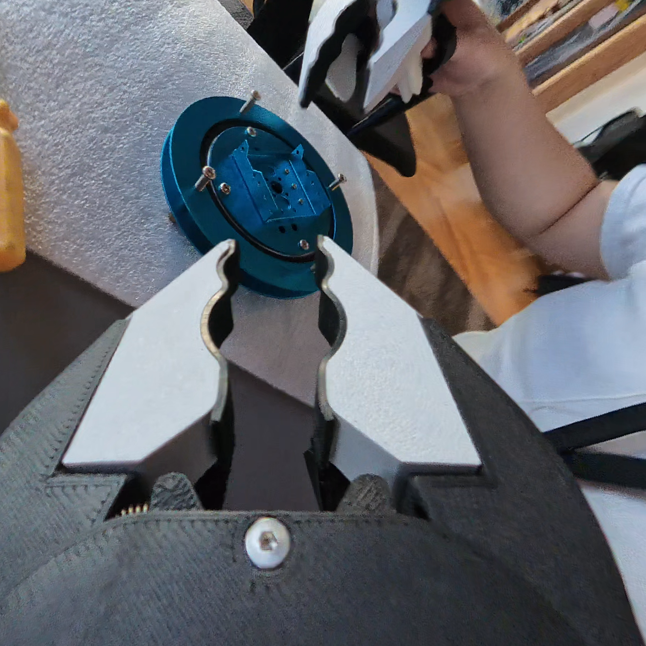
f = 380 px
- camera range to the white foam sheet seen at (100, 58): 17.8 centimeters
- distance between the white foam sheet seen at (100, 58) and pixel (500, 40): 29.7 centimeters
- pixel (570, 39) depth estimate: 460.2 centimeters
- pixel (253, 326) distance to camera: 20.0 centimeters
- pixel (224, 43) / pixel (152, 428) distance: 31.3 centimeters
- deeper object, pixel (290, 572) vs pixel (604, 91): Pixel (604, 91)
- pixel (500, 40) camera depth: 29.6 centimeters
